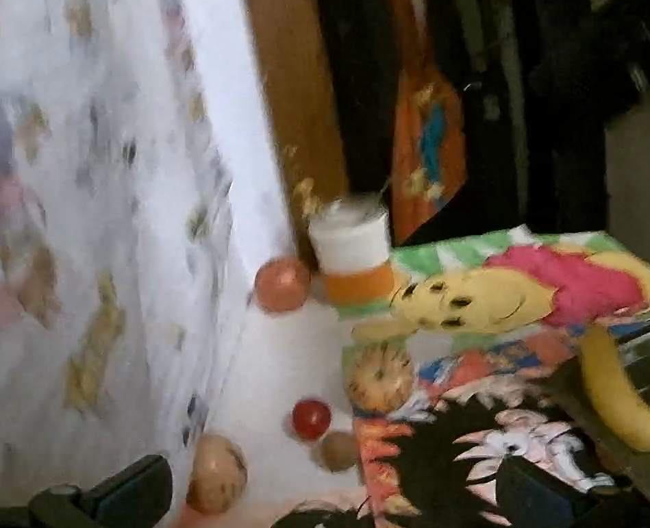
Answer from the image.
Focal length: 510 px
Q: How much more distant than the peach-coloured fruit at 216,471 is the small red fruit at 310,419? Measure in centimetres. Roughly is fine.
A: 6
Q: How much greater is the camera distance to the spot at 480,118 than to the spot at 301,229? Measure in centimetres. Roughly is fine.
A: 127
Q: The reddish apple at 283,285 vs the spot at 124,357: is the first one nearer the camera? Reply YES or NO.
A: NO.
